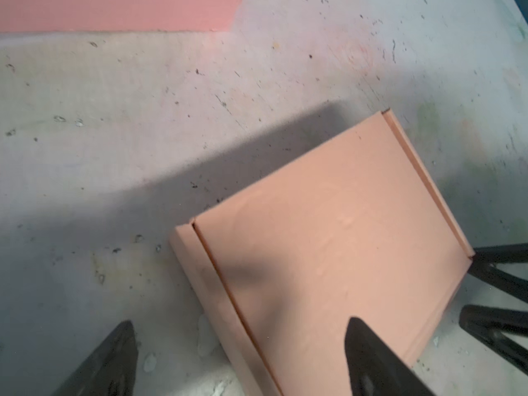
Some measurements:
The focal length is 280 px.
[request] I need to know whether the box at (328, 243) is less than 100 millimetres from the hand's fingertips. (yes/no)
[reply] yes
